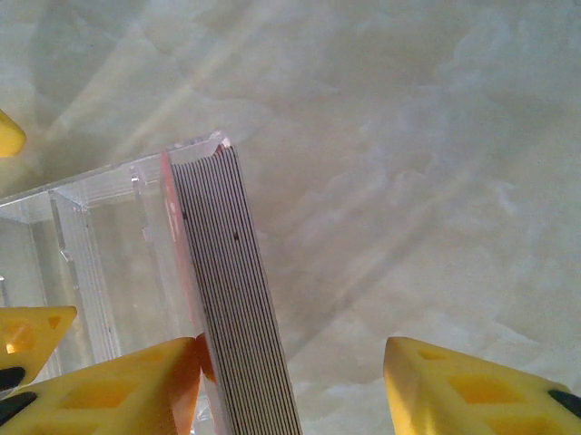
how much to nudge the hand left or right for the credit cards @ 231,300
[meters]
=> About 0.016 meters left.
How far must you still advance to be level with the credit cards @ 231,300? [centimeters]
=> 0.6 centimeters.
